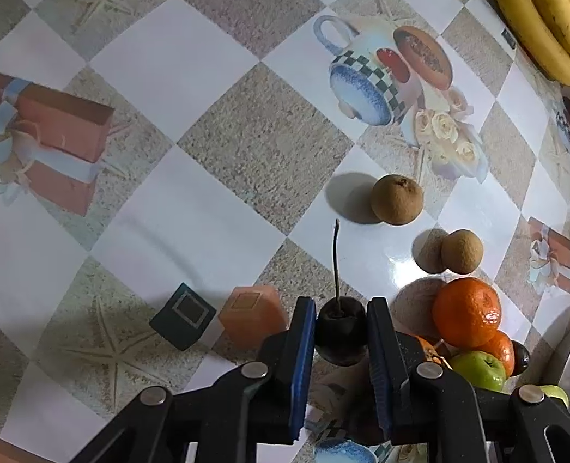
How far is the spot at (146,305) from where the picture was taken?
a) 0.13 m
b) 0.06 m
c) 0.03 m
a
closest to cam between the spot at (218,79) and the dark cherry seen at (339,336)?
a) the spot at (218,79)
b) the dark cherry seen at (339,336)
b
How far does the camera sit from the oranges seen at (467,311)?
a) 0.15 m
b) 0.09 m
a
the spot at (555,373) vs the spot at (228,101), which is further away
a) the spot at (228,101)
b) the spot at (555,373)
b
